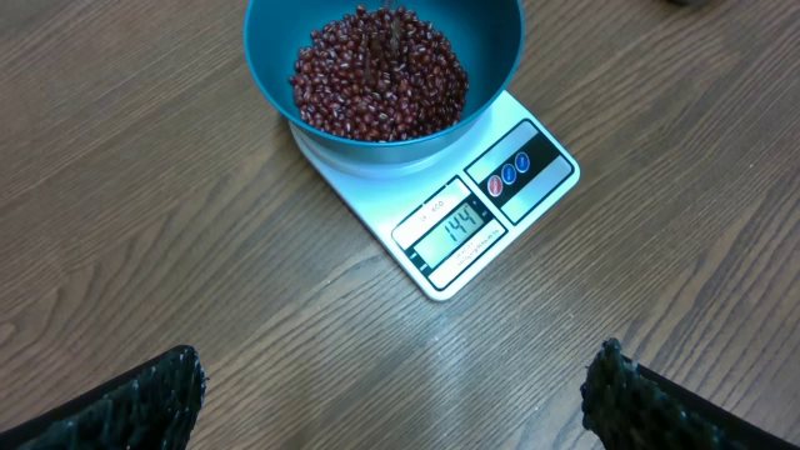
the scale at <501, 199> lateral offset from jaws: 2.9 inches to the right
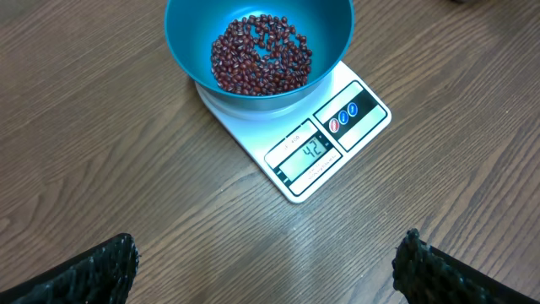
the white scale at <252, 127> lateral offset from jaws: 0.8 inches to the left
